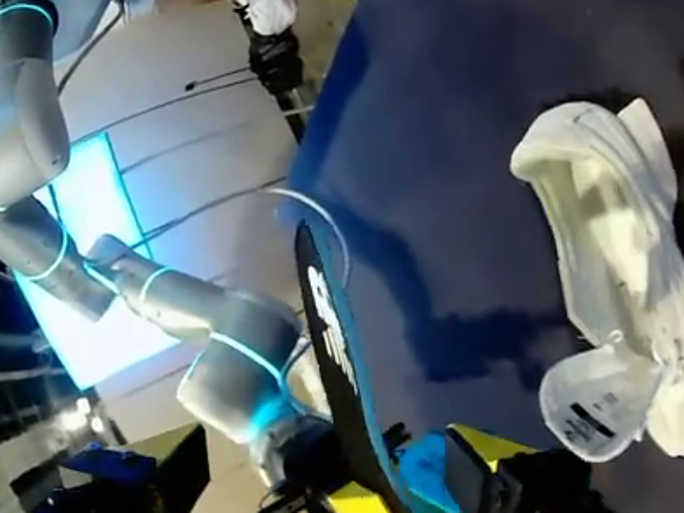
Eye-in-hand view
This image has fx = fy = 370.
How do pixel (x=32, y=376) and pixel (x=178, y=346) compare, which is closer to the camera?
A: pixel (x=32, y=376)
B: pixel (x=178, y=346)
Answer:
B: pixel (x=178, y=346)
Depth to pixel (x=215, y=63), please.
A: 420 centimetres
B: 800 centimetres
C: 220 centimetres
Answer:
C: 220 centimetres
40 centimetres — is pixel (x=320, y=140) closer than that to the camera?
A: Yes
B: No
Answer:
B: No
